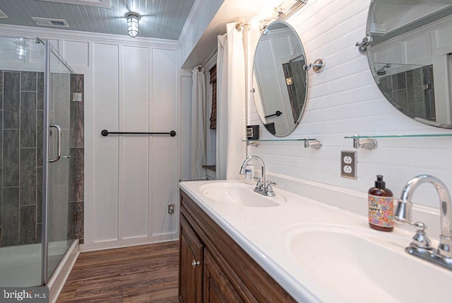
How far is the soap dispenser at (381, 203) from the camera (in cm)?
74.5
